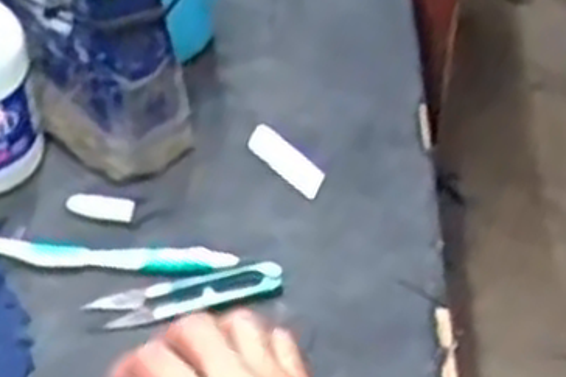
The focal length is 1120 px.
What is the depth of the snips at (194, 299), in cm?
59.2
